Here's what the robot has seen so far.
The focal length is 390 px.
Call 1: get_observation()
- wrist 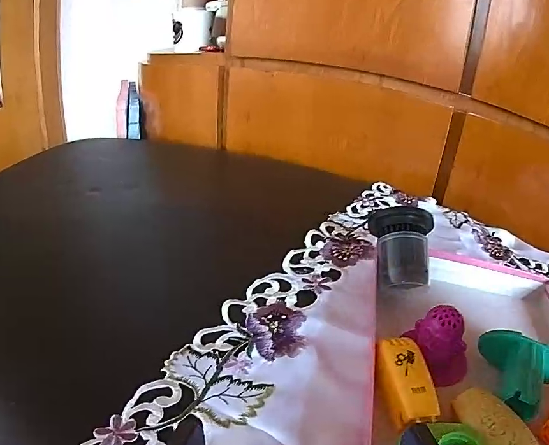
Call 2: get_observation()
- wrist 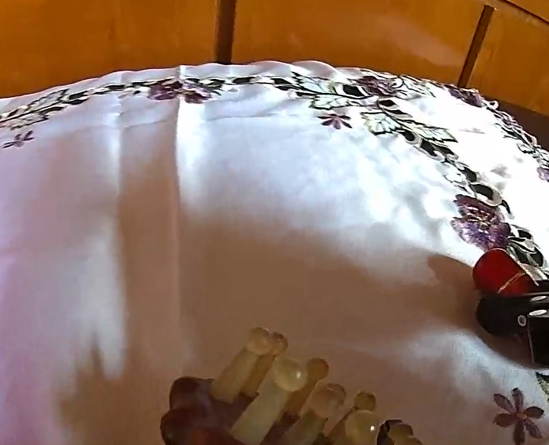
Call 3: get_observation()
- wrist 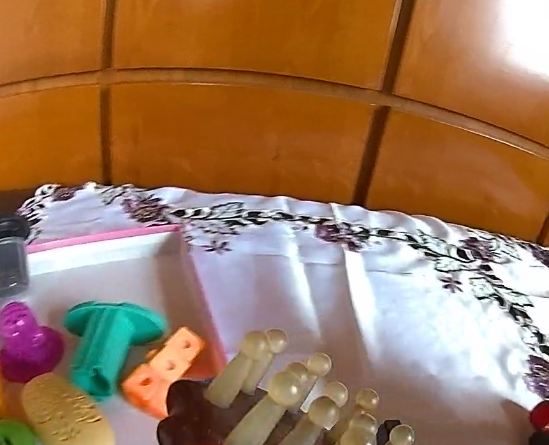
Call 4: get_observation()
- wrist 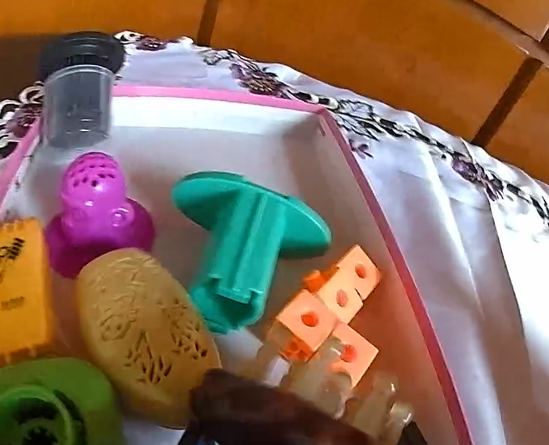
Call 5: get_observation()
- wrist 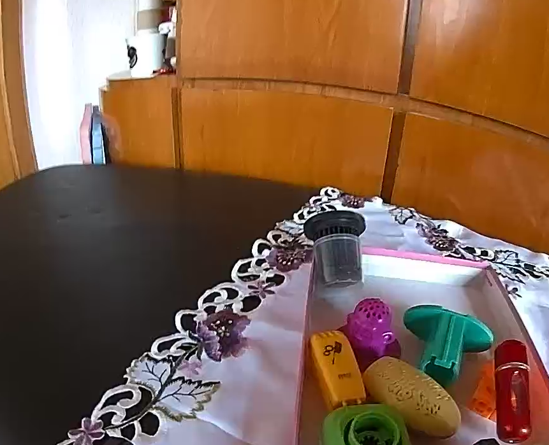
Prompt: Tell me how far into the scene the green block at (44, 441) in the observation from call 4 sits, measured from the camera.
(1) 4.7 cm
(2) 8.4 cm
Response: (2) 8.4 cm

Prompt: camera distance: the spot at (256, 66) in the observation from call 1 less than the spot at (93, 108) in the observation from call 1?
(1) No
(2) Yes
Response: (2) Yes

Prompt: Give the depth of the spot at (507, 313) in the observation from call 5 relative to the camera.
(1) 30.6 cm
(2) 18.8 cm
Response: (1) 30.6 cm

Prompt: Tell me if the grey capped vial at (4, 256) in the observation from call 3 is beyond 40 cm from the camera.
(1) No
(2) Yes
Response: (1) No

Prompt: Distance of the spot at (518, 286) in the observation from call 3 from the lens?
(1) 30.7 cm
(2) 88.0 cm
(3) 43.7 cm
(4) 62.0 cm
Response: (3) 43.7 cm

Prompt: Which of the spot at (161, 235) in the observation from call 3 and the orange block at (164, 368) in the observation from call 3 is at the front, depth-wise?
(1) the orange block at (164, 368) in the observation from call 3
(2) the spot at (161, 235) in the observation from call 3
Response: (1) the orange block at (164, 368) in the observation from call 3

